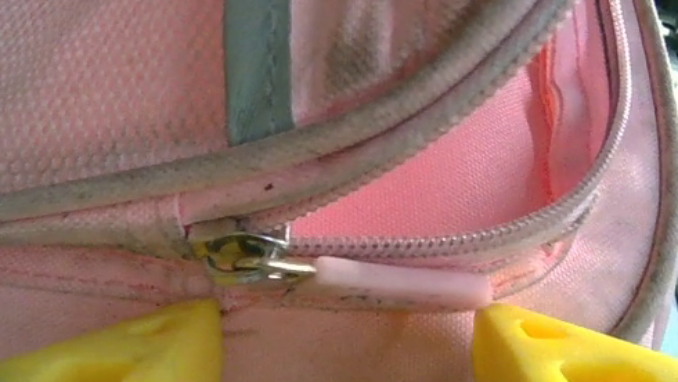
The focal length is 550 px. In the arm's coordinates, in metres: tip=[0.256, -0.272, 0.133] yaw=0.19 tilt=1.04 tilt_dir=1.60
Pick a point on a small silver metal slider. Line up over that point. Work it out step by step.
Small silver metal slider: pixel (237, 253)
Where the gripper would land: (346, 331)
Offset right in the picture ≈ -0.021 m
Offset up in the picture ≈ 0.006 m
Picture right, in the arm's axes = (cos(yaw), sin(yaw)) = (cos(0.19), sin(0.19)) = (0.982, 0.189)
Picture up, in the arm's axes = (-sin(yaw), cos(yaw)) = (-0.189, 0.982)
Move = offset right · picture right + offset up · picture up = -0.021 · (0.982, 0.189) + 0.006 · (-0.189, 0.982) = (-0.022, 0.002) m
Goal = tip + move = (0.256, -0.272) + (-0.022, 0.002) = (0.234, -0.270) m
Length of the move = √((-0.022)² + 0.002²) = 0.022 m
Lined up to begin with (within 0.02 m)? 0.022 ≥ 0.02, so no
